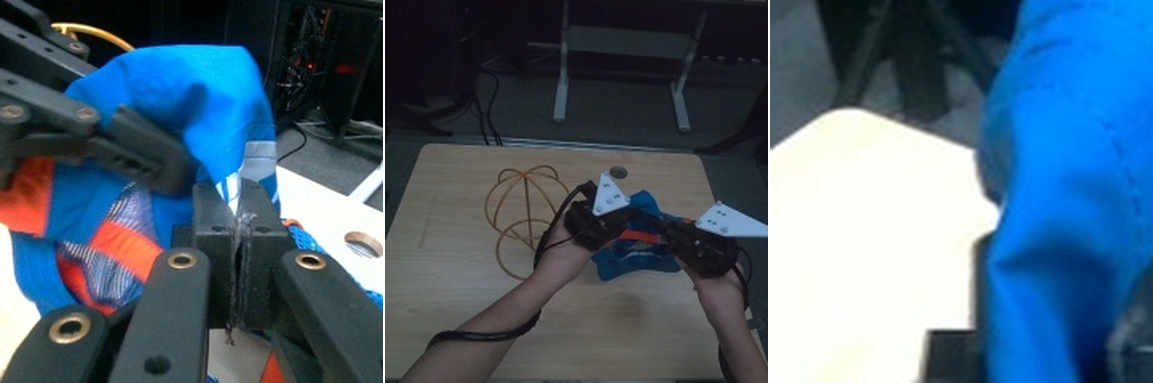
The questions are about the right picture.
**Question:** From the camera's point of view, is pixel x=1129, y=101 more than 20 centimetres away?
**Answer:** no

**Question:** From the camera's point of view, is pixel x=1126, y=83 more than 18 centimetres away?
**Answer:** no

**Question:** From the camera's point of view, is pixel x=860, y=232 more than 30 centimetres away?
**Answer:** yes

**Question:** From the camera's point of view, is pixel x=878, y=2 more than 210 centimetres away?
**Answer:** no

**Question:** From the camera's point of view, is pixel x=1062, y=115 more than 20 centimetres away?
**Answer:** no

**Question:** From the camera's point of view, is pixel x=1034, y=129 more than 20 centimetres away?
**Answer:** no

